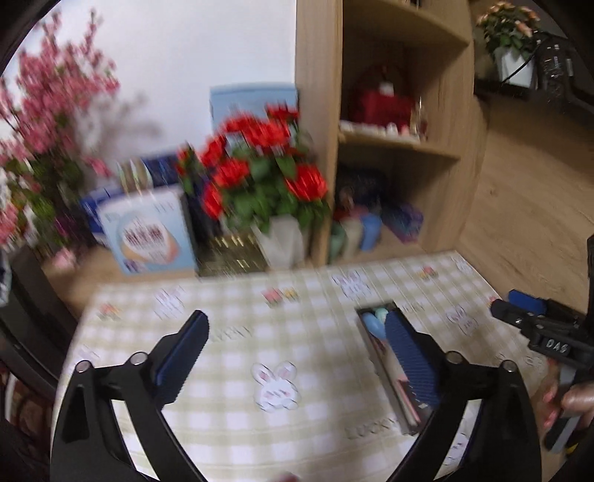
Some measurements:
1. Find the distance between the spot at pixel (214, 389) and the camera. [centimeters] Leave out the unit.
32.7
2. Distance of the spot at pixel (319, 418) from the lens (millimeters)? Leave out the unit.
292
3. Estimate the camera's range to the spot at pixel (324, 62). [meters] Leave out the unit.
0.370
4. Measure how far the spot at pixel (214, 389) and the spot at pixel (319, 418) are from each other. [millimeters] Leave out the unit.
187
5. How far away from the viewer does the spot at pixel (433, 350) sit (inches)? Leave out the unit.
2.9
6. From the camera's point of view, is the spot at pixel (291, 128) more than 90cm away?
No.
